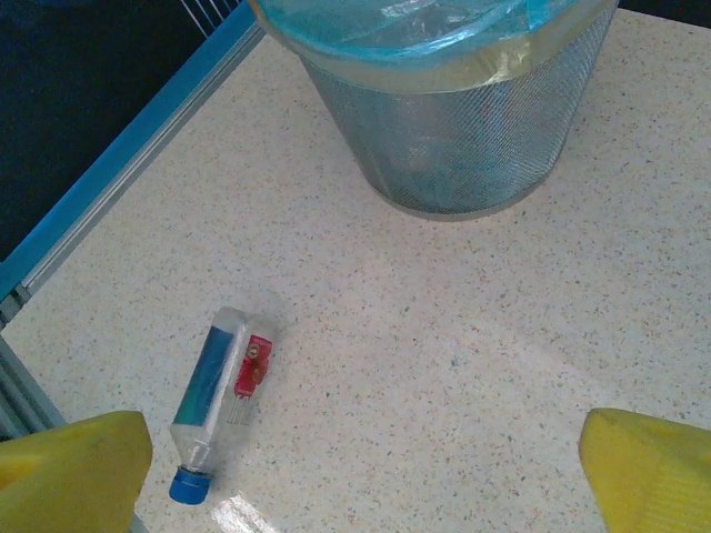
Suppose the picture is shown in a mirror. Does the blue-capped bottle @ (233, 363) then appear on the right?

yes

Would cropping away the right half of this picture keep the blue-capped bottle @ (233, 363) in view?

yes

